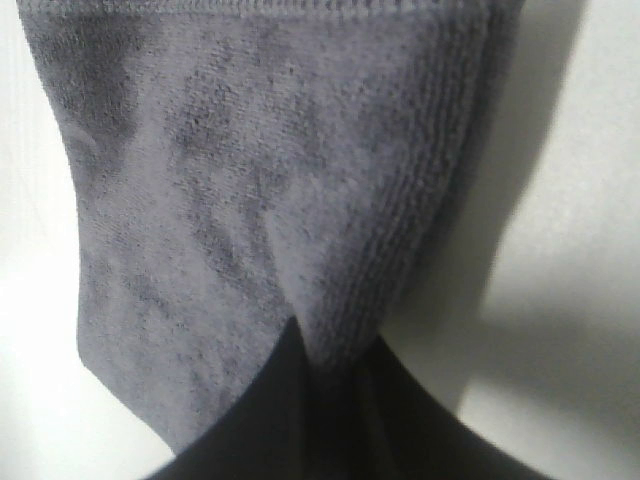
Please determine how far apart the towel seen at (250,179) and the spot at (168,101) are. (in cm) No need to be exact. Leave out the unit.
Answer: 3
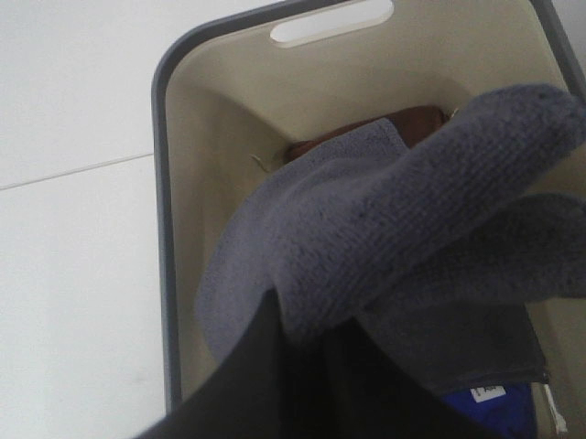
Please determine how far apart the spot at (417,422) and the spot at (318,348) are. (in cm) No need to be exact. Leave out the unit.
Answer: 3
